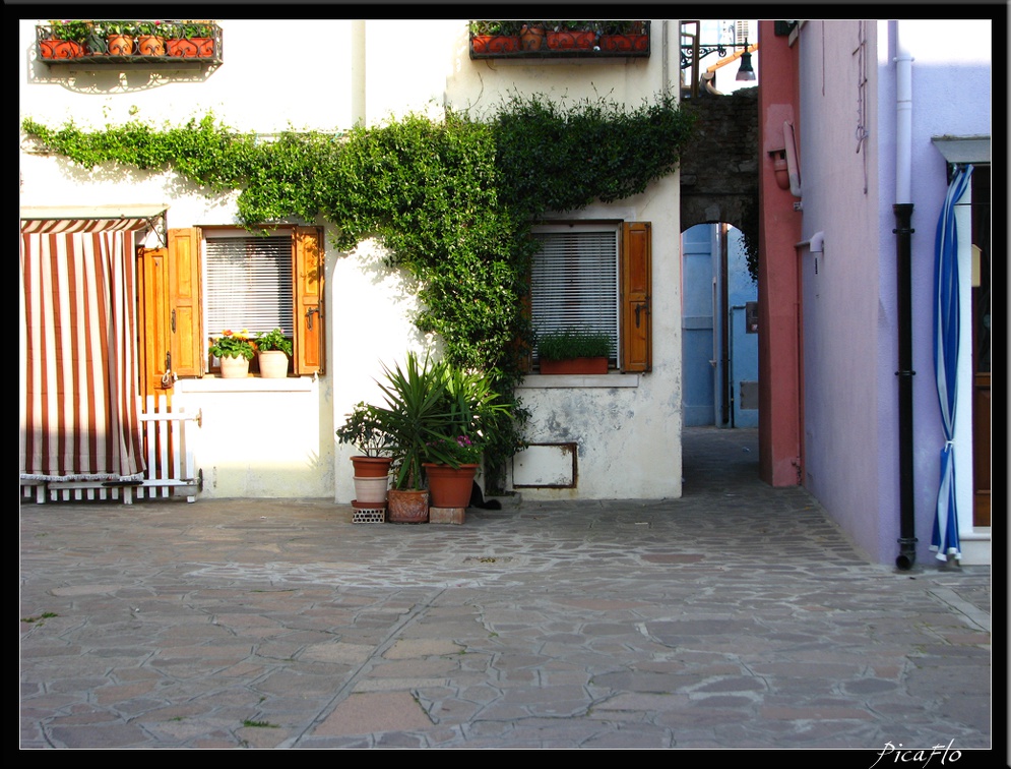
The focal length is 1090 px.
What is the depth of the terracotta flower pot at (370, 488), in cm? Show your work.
Endpoints: (354, 488), (388, 488)
Real size ≈ 29.4 cm
Size in pixels = 388 - 354 = 34 px
Depth = focal length * real size / size in pixels = 1090 * 29.4 / 34 = 942.5 cm
